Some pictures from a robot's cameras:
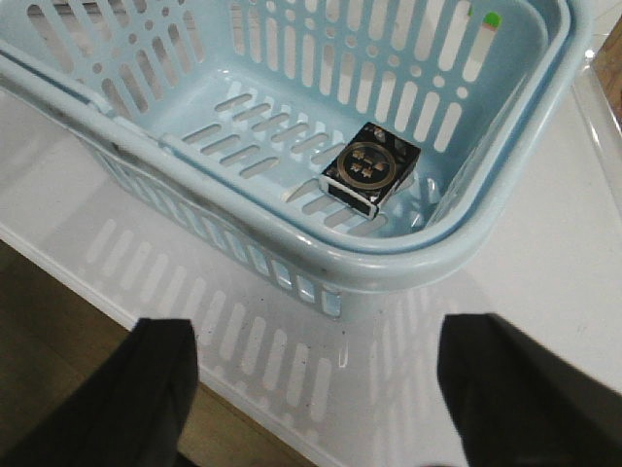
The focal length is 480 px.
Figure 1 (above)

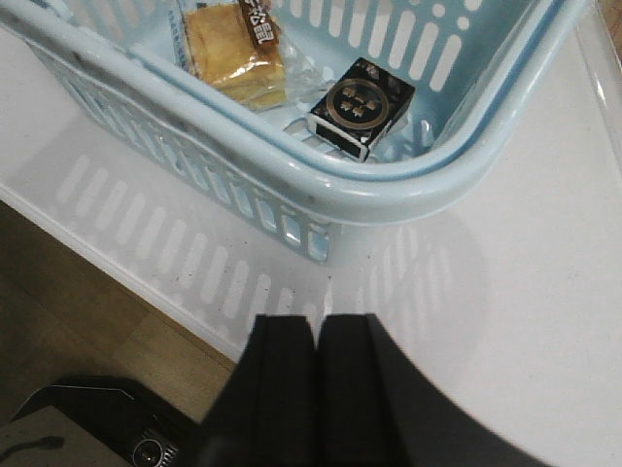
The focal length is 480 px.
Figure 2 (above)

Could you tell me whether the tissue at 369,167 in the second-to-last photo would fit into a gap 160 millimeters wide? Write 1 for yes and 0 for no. 1
